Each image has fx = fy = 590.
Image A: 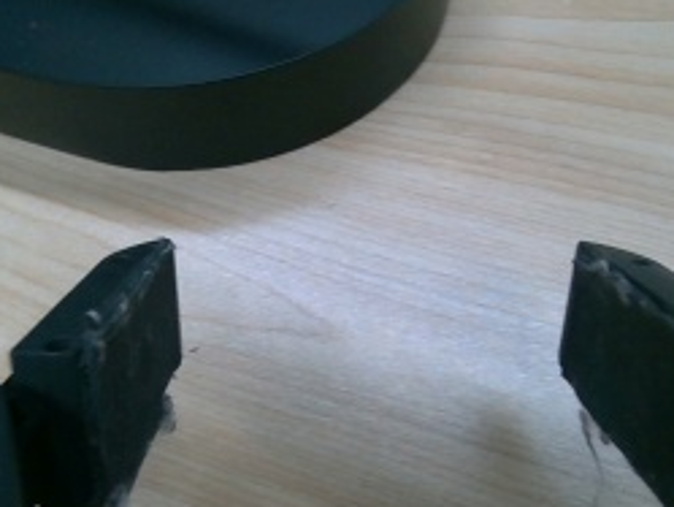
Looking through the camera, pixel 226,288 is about 13.7 cm away.
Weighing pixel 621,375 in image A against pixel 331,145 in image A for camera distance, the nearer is pixel 621,375 in image A.
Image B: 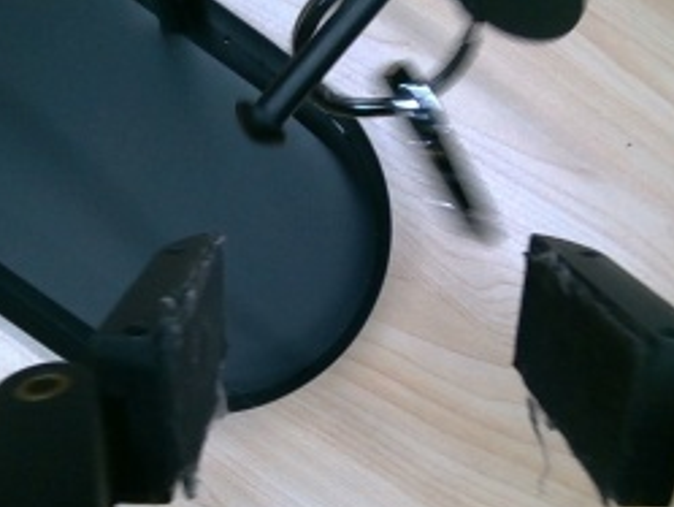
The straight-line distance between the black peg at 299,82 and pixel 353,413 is 21.5 cm.
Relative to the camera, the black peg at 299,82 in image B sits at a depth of 8.3 cm.
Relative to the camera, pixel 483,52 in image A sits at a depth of 17.2 cm.
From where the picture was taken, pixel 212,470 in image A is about 11.7 cm away.
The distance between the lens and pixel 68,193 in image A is 15.2 cm.
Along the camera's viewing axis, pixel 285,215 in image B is 27.5 cm out.
